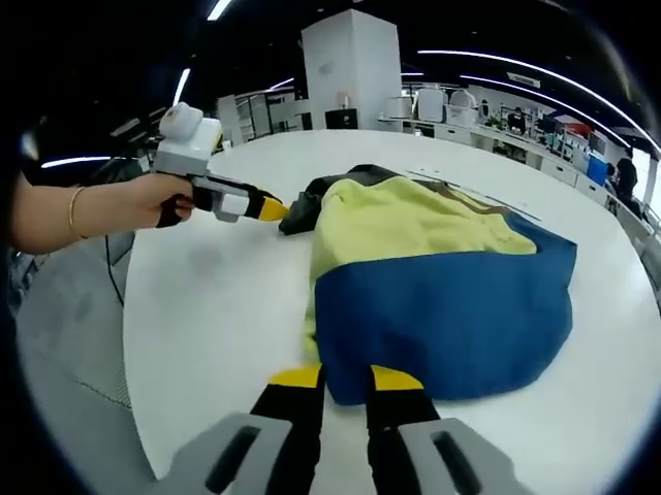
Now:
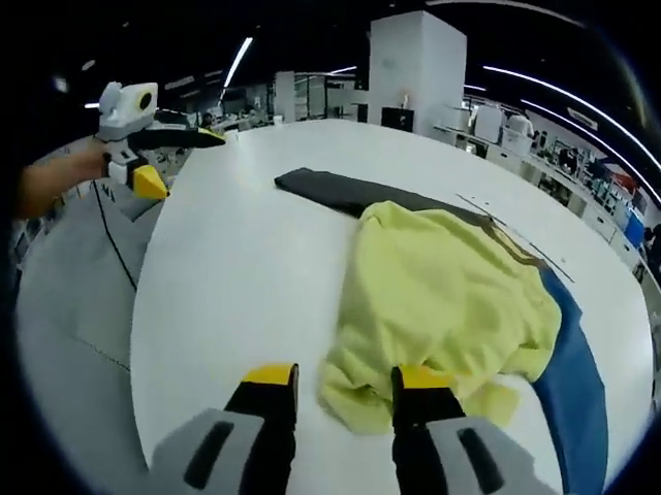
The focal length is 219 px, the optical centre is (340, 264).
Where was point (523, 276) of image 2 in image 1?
[486, 223]
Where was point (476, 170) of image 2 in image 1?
[425, 148]
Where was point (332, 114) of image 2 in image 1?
[277, 130]
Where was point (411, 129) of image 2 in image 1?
[356, 126]
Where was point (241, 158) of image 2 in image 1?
hidden
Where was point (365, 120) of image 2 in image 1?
[310, 127]
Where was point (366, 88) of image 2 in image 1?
[306, 96]
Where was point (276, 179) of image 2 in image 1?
hidden
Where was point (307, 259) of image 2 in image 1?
[280, 252]
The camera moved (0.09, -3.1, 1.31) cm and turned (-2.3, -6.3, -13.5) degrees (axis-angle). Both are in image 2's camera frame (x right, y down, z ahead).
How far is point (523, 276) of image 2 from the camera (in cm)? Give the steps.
Same point in image 1: (486, 223)
Lens distortion: too large to triangulate
Estimated depth ≈ 21.0 cm
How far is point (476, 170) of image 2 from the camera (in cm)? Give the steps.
Same point in image 1: (425, 148)
Lens distortion: too large to triangulate
Estimated depth ≈ 57.2 cm
